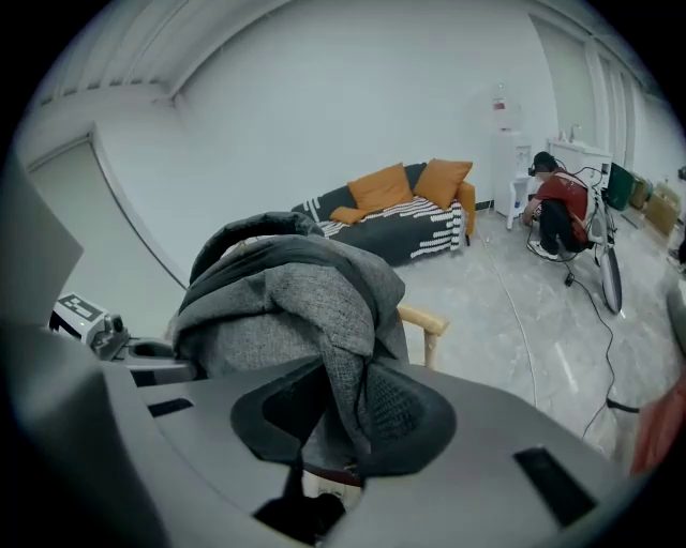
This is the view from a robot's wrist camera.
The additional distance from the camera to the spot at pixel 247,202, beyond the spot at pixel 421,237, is 0.66 meters.
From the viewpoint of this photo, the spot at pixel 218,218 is 2.07 meters away.
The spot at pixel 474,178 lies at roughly 1.54 meters from the camera.
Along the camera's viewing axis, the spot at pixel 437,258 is 1.48 meters out.
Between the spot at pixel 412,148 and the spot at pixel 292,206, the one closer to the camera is the spot at pixel 412,148.
